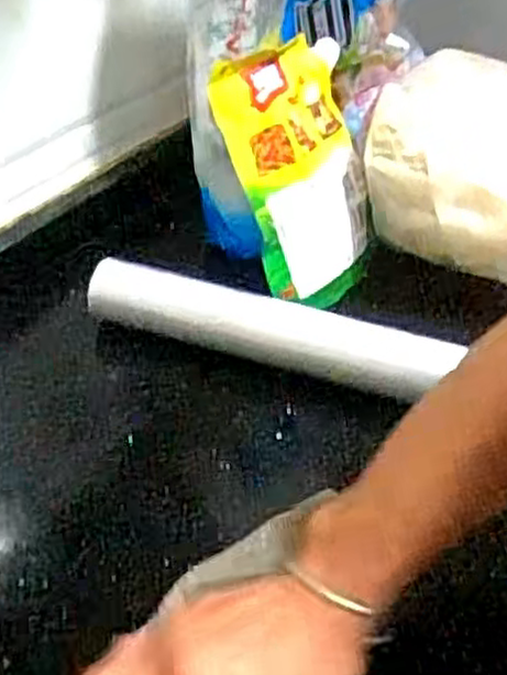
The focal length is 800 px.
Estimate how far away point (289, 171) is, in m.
0.604
